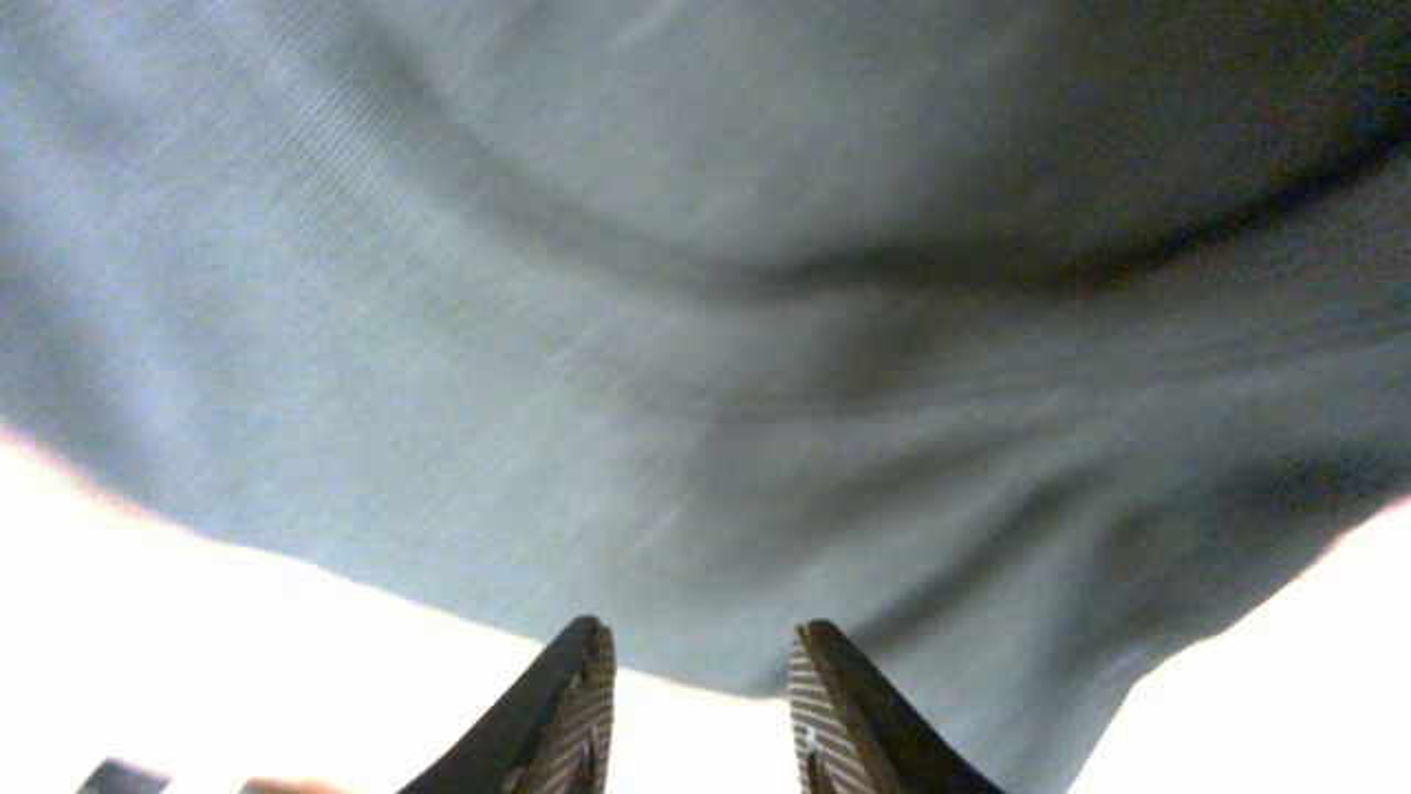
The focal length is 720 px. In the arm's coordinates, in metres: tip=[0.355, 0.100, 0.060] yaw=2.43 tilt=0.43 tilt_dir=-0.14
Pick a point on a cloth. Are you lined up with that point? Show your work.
Cloth: pixel (717, 320)
Where the gripper would land: (812, 395)
Gap right in the picture ~ -0.019 m
Gap up in the picture ~ 0.013 m
Picture right, in the arm's axes = (cos(yaw), sin(yaw)) = (cos(2.43), sin(2.43)) = (-0.757, 0.653)
Picture up, in the arm's axes = (-sin(yaw), cos(yaw)) = (-0.653, -0.757)
Move = gap right * picture right + gap up * picture up = -0.019 * (-0.757, 0.653) + 0.013 * (-0.653, -0.757) = (0.006, -0.022) m
New position = tip + move = (0.355, 0.100) + (0.006, -0.022) = (0.361, 0.078) m
Length of the move = sqrt(0.006**2 + (-0.022)**2) = 0.023 m
Lined up (within 0.02 m)? 0.023 >= 0.02, so no
